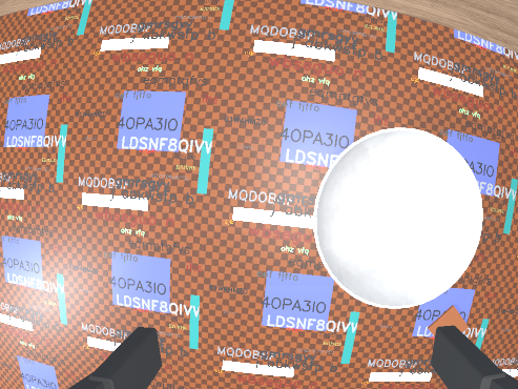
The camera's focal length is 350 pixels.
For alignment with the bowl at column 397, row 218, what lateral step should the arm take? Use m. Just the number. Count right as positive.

0.124

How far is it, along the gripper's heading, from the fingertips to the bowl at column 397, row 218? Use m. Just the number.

0.293

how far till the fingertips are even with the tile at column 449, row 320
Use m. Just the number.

0.299

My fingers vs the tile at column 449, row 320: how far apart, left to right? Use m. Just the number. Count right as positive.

0.211

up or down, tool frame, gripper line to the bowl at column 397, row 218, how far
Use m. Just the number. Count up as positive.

0.017

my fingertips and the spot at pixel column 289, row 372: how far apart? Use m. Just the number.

0.351

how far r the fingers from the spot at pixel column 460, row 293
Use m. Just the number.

0.386

